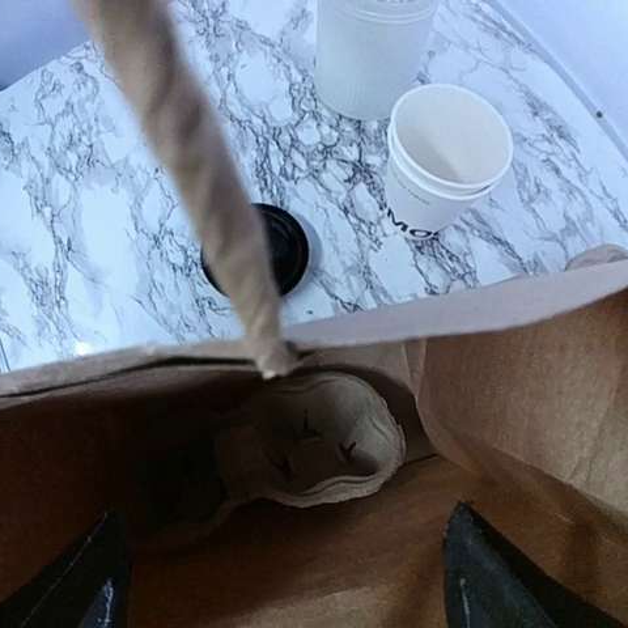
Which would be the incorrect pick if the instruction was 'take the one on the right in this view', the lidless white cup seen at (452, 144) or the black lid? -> the black lid
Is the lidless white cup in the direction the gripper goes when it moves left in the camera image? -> no
